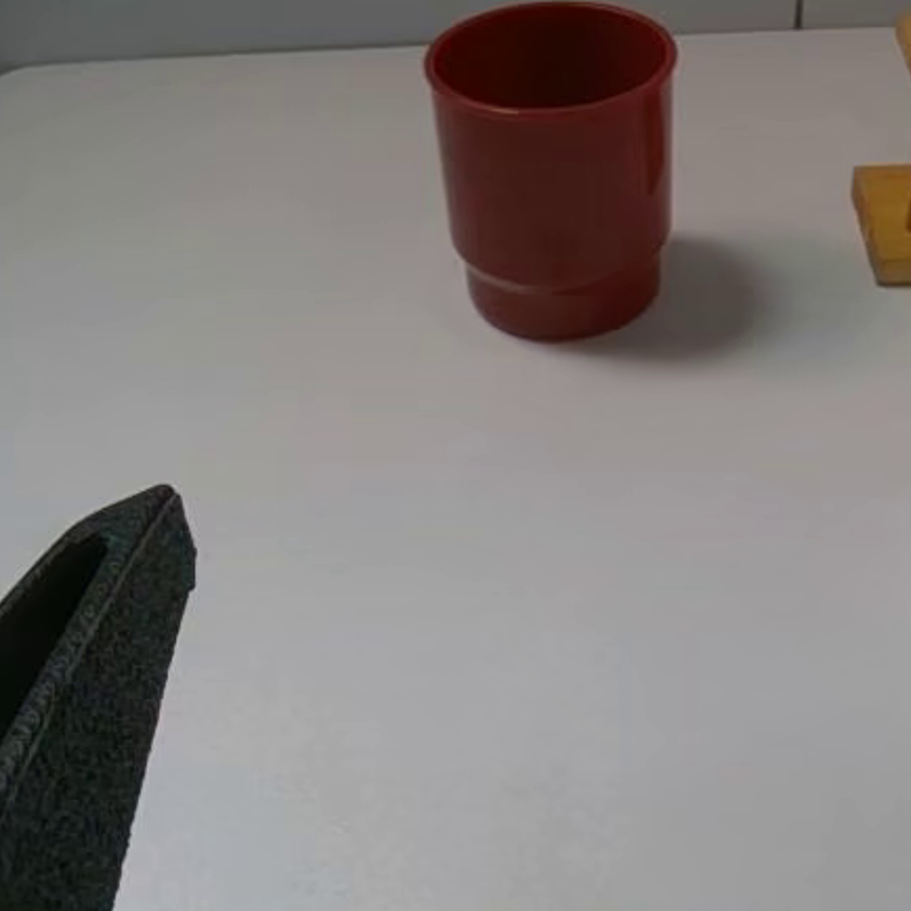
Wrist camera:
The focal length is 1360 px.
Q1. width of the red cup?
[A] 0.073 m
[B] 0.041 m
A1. A

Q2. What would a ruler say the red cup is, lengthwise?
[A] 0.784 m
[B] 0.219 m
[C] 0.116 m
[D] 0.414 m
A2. C

